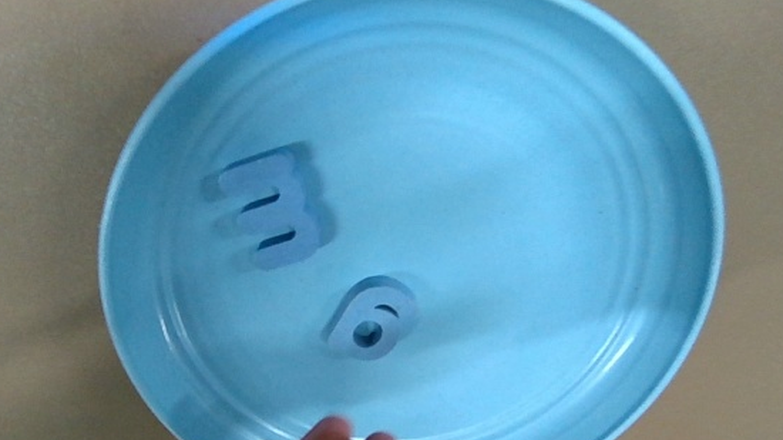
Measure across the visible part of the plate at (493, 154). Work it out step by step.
Real size ≈ 18.6 cm
Opposite edges: (110, 187), (717, 272)
Size in pixels = √((717 − 110)² + (272 − 187)²) = 613 px
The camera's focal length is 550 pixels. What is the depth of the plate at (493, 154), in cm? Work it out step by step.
Depth = focal length × real size / size in pixels = 550 × 18.6 / 613 = 16.7 cm
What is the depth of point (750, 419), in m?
0.246
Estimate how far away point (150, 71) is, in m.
0.163
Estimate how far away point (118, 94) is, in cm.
16.5
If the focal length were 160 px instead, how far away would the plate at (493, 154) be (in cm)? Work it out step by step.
Depth = focal length × real size / size in pixels = 160 × 18.6 / 613 = 4.9 cm
